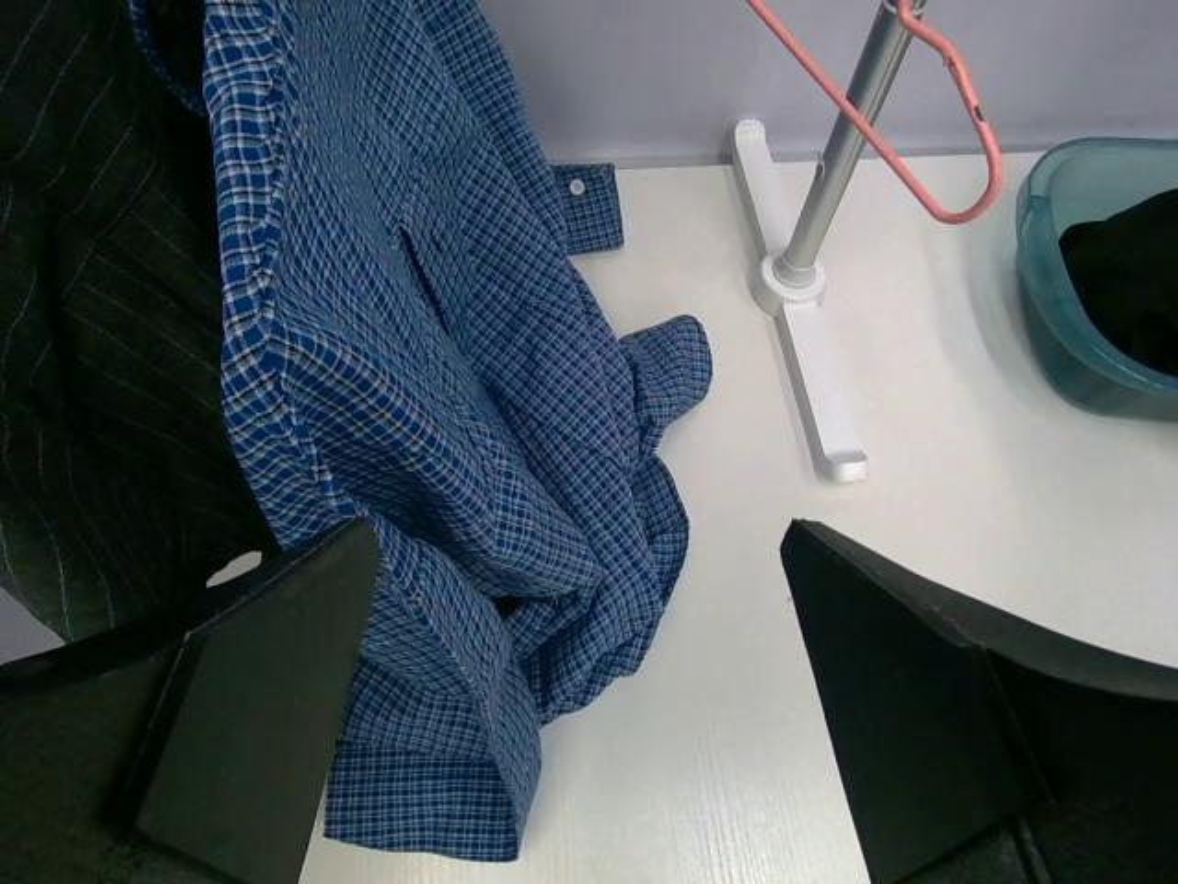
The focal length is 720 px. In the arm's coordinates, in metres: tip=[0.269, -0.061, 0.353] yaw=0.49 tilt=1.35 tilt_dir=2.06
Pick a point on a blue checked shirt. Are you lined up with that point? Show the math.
Blue checked shirt: pixel (427, 376)
Going straight down, the gripper lands at: (573, 732)
Offset right in the image ≈ -0.060 m
Offset up in the image ≈ 0.100 m
Image right, in the arm's axes = (cos(yaw), sin(yaw)) = (cos(0.49), sin(0.49)) = (0.882, 0.471)
Image up, in the arm's axes = (-sin(yaw), cos(yaw)) = (-0.471, 0.882)
Move = offset right * image right + offset up * image up = -0.060 * (0.882, 0.471) + 0.100 * (-0.471, 0.882) = (-0.100, 0.060) m
Target = tip + move = (0.269, -0.061) + (-0.100, 0.060) = (0.169, -0.001) m
Distance to move = sqrt((-0.100)^2 + 0.060^2) = 0.117 m
Lined up (within 0.02 m)? 0.117 >= 0.02, so no
